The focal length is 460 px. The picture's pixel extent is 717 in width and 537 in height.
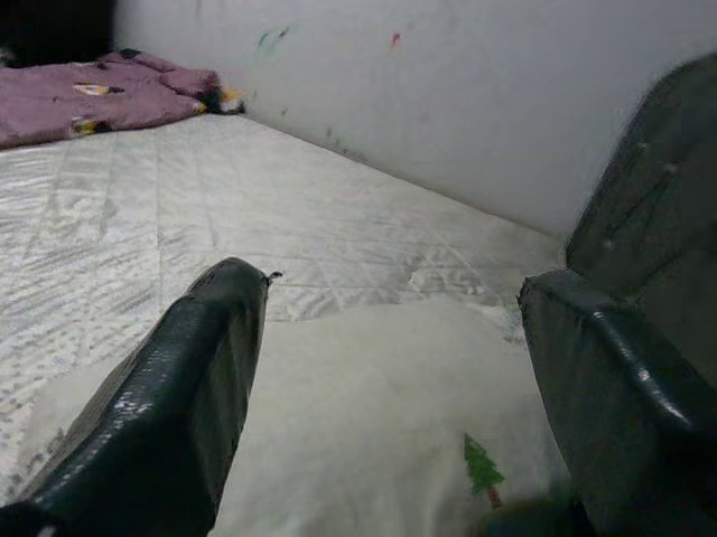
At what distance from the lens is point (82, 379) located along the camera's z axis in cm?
40.5

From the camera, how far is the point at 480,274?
3.306 feet

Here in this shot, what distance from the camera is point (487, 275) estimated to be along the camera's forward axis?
3.318 feet

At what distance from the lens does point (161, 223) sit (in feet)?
2.816

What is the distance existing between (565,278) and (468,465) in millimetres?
317

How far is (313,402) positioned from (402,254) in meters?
0.656

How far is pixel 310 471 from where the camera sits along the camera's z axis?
0.322 m

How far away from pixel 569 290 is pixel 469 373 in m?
0.389

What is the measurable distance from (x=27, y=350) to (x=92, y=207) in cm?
38.4

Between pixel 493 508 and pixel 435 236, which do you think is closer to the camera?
pixel 493 508

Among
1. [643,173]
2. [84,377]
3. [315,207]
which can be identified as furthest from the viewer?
[315,207]

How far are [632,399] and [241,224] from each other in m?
0.916

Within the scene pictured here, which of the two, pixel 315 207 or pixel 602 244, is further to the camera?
pixel 315 207

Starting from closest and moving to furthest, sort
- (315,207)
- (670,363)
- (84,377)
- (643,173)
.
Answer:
(670,363) < (84,377) < (643,173) < (315,207)

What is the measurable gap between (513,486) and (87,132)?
1217mm

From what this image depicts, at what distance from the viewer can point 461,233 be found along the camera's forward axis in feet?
3.875

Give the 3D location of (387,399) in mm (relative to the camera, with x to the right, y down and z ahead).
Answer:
(24, 116, 389)

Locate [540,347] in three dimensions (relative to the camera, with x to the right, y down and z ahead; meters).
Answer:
(0.038, 0.017, 0.095)

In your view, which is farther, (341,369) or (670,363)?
(341,369)

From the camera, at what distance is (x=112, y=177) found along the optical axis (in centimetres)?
97.2

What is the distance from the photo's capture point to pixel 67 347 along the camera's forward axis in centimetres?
55.8

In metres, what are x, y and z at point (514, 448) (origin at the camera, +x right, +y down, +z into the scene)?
(0.137, 0.161, 0.401)

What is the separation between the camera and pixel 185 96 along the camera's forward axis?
1486mm
